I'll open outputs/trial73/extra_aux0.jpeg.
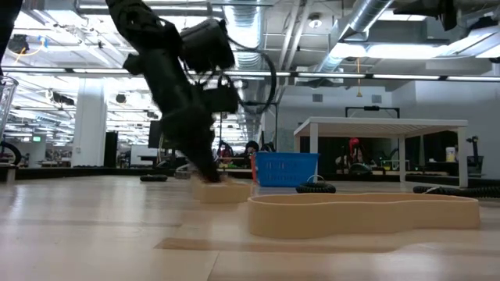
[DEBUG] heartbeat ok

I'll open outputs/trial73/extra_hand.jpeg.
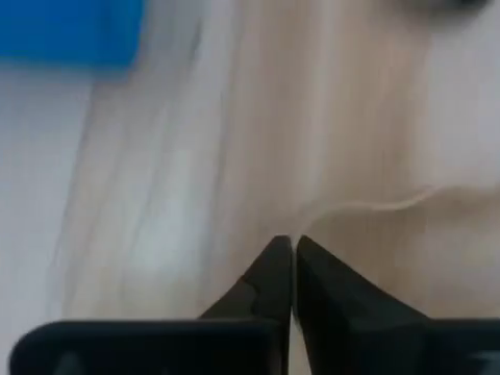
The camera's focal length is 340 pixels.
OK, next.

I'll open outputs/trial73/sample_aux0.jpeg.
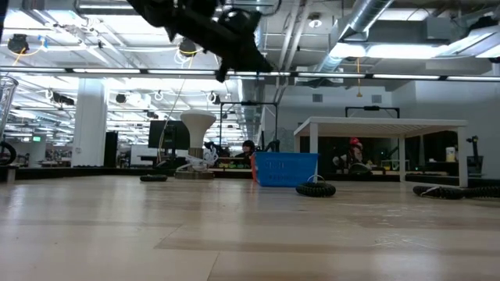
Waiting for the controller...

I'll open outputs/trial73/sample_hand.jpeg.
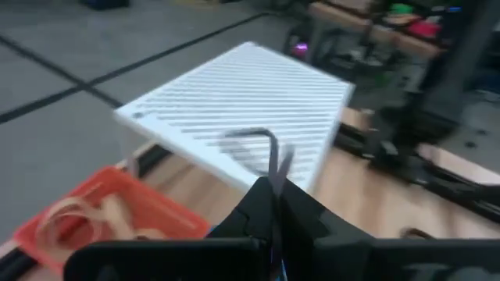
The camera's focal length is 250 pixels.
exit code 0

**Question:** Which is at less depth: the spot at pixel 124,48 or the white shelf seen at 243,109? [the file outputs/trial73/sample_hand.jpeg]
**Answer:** the white shelf seen at 243,109

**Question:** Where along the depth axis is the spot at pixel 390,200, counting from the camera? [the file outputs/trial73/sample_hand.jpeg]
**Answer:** 0.458 m

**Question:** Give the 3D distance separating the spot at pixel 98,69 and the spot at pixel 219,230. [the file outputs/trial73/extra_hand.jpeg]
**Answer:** 0.082 m

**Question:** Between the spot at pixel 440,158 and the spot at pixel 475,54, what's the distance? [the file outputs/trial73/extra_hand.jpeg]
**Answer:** 0.052 m

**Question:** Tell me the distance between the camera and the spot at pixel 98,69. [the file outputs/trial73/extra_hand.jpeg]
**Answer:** 0.138 m

